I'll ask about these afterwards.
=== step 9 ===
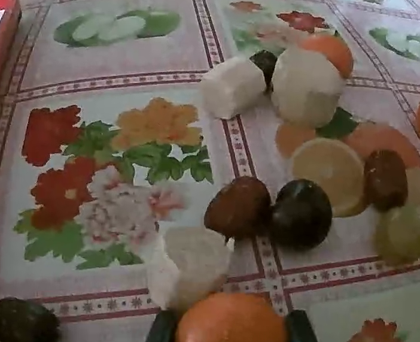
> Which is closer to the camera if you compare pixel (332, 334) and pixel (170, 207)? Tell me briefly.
Pixel (332, 334) is closest.
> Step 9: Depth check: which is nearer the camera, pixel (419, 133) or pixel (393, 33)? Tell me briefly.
The closer one is pixel (419, 133).
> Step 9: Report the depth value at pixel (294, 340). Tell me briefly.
It's about 94 mm away.
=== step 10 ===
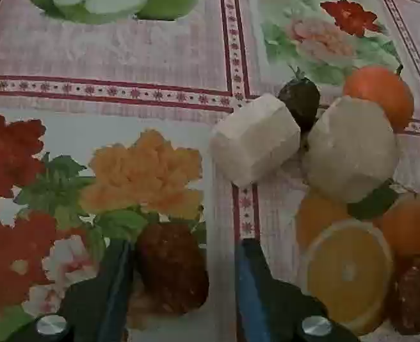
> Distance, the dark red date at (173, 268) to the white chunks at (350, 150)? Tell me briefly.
My estimate is 74 mm.
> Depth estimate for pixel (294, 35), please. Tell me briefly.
Pixel (294, 35) sits about 192 mm away.
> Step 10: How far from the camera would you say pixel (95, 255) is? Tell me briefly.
Roughly 125 mm.
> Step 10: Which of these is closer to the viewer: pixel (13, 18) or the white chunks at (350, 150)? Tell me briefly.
The white chunks at (350, 150) is in front.
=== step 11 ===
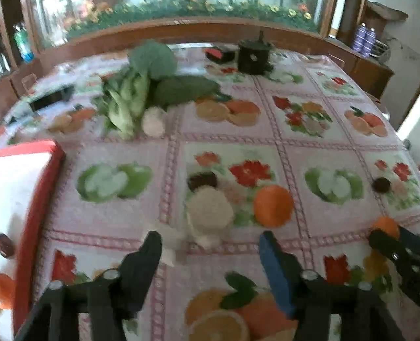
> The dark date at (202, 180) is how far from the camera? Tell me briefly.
I'd say 175 mm.
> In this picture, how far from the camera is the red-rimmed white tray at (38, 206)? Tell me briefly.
Close to 141 mm.
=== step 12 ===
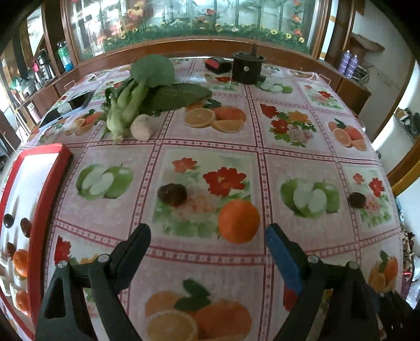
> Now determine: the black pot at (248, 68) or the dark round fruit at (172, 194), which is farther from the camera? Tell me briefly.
Probably the black pot.
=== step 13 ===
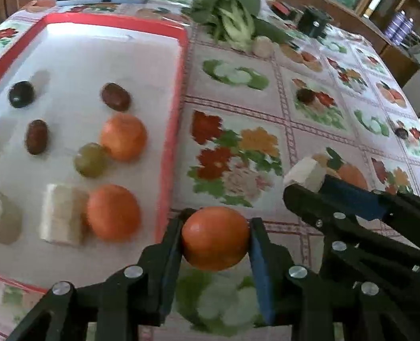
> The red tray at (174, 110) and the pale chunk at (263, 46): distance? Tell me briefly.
Straight line: 203 mm.
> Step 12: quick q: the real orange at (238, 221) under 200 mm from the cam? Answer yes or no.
Yes.
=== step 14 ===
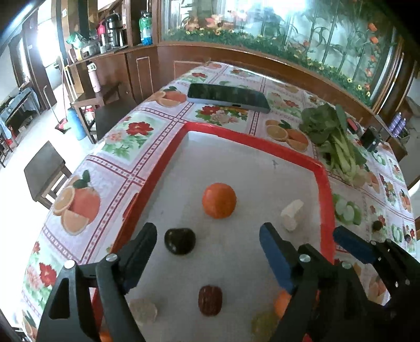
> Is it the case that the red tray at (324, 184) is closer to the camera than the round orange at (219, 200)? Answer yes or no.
No.
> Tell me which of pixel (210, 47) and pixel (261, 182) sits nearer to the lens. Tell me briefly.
Looks like pixel (261, 182).
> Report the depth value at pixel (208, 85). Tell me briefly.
Pixel (208, 85) sits about 304 mm away.
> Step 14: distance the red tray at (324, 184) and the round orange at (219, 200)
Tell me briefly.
Somewhere around 144 mm.
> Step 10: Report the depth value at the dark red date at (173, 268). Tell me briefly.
108 mm or so.
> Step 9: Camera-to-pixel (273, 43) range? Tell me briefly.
It's about 239 mm away.
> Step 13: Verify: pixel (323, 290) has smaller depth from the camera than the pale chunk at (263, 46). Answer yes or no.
Yes.
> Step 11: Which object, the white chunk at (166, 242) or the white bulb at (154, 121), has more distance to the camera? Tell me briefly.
That would be the white bulb.
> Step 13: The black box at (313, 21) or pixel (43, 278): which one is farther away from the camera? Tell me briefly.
The black box at (313, 21) is further away.
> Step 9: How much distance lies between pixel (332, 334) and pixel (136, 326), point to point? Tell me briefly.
About 74 mm, straight-line.
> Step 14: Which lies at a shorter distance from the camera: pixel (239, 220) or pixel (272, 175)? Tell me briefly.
Closer: pixel (239, 220)
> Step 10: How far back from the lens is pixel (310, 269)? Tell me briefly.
Roughly 141 mm from the viewpoint.
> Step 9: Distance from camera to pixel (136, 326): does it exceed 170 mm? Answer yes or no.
No.
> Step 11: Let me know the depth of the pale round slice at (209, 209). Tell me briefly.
Roughly 141 mm.
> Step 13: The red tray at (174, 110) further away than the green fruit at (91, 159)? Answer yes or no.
Yes.
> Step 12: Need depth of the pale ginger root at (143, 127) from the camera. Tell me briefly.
Roughly 172 mm.
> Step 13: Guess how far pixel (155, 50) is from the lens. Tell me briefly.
Somewhere near 267 mm.
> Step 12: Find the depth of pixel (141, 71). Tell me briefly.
206 mm or so.
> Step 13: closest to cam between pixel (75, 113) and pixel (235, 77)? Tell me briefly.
Pixel (75, 113) is closer.
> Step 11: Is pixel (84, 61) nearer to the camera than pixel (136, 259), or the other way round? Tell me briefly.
Going with pixel (136, 259).
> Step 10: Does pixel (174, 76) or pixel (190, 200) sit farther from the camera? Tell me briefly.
Pixel (174, 76) lies farther out.
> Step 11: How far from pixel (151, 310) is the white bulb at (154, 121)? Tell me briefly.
About 182 mm apart.
